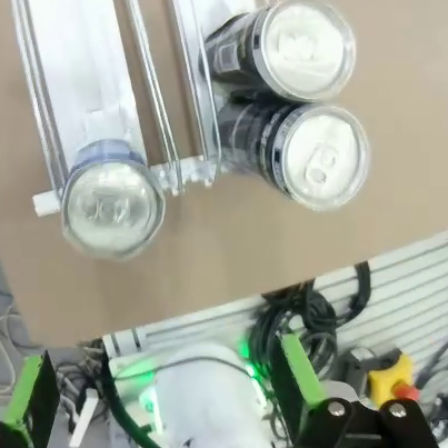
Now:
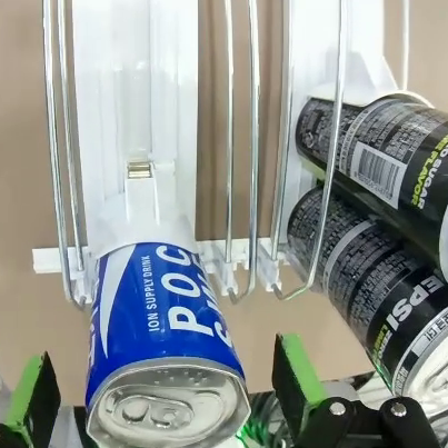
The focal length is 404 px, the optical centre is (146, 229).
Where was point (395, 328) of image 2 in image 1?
[265, 143]
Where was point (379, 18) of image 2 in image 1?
out of view
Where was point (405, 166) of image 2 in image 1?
[235, 42]
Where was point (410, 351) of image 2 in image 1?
[275, 150]
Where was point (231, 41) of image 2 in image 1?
[140, 20]
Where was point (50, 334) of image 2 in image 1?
[56, 267]
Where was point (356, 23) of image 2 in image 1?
out of view
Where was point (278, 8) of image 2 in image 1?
out of view
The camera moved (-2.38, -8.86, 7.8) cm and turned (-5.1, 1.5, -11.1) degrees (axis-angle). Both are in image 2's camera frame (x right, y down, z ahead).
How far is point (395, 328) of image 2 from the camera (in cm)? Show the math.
Same point in image 1: (265, 143)
Lens distortion: too large to triangulate
Depth by eye ≈ 12.7 cm
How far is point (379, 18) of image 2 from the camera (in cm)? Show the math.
Same point in image 1: out of view, so can't triangulate
Depth by eye ≈ 19.1 cm
